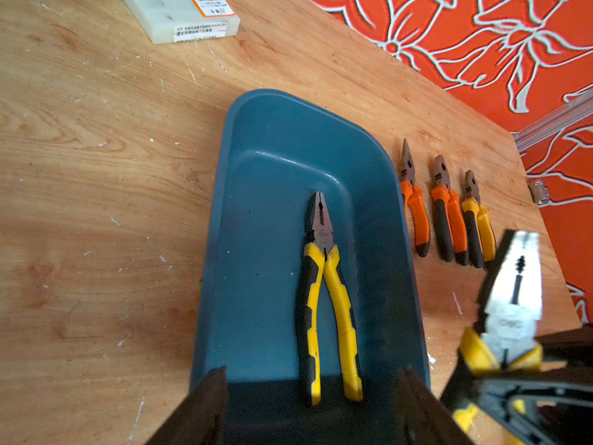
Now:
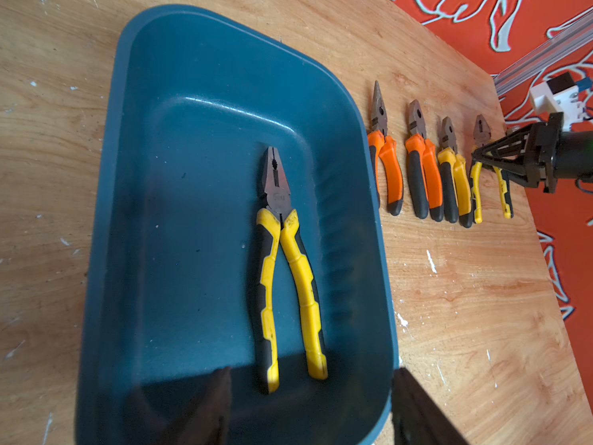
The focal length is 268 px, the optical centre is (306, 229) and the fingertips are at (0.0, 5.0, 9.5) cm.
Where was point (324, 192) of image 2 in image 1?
[360, 232]
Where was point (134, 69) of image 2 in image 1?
[231, 133]
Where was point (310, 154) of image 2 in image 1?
[349, 199]
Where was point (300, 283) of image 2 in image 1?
[339, 310]
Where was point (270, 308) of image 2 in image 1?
[315, 328]
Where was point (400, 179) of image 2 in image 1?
[427, 224]
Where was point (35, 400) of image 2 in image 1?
[134, 383]
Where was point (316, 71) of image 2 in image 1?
[359, 134]
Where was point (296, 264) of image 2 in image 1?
[336, 293]
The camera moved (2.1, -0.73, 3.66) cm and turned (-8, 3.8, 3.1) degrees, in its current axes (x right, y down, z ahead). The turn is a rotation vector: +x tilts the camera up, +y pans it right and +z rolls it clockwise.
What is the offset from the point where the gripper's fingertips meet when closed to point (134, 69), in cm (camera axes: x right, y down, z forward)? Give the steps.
In image 1: (231, 133)
Lens distortion: small
With the camera's turn undone = (231, 133) rotated by (8, -3.8, -3.1) degrees = (199, 91)
Parallax in x = 199 - 134 = 65 px
Pixels from centre = 199 - 306 = -107 px
Depth = (focal length × move right - pixels from centre × move ahead) / parallax = (268 × 2.1 - (-107) × 3.66) / 65 = (562.8 - (-391.62)) / 65 = 954.42 / 65 = 14.7 cm
Right of the camera ≈ -9.5 cm
Down from the camera ≈ -8.2 cm
From the fingertips = (right, down, depth) - fingertips = (-9.5, -8.2, 14.7) - (0.0, 5.0, 9.5) = (-9.5, -13.2, 5.2) cm
Between the fingers? no
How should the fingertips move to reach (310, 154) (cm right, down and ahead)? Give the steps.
In image 1: (349, 199)
Lens distortion: small
With the camera's turn undone = (349, 199) rotated by (8, -3.8, -3.1) degrees = (329, 159)
Parallax in x = 329 - 310 = 19 px
Pixels from centre = 329 - 306 = 23 px
Depth = (focal length × move right - pixels from centre × move ahead) / parallax = (268 × 2.1 - 23 × 3.66) / 19 = (562.8 - 84.18) / 19 = 478.62 / 19 = 25.2 cm
Right of the camera ≈ 0.3 cm
Down from the camera ≈ -6.6 cm
From the fingertips = (right, down, depth) - fingertips = (0.3, -6.6, 25.2) - (0.0, 5.0, 9.5) = (0.3, -11.6, 15.7) cm
Between the fingers? no
